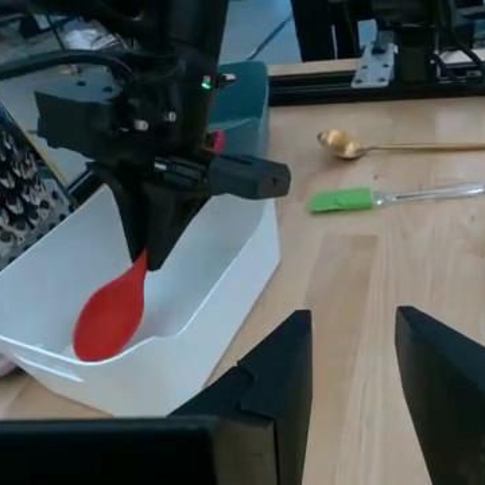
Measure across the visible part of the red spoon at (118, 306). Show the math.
Physical size ≈ 3.5 cm
Edge pixels: (93, 294), (140, 317)
Size in pixels = sqrt((140 - 93)^2 + (317 - 294)^2) = 52 px
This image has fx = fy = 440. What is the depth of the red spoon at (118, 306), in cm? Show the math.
Depth = focal length * physical size / size in pixels = 440 * 3.5 / 52 = 29.6 cm
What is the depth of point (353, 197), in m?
0.419
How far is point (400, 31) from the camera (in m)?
0.560
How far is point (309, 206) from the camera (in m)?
0.424
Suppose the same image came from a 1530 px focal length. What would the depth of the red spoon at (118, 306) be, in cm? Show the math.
Depth = focal length * physical size / size in pixels = 1530 * 3.5 / 52 = 103.0 cm
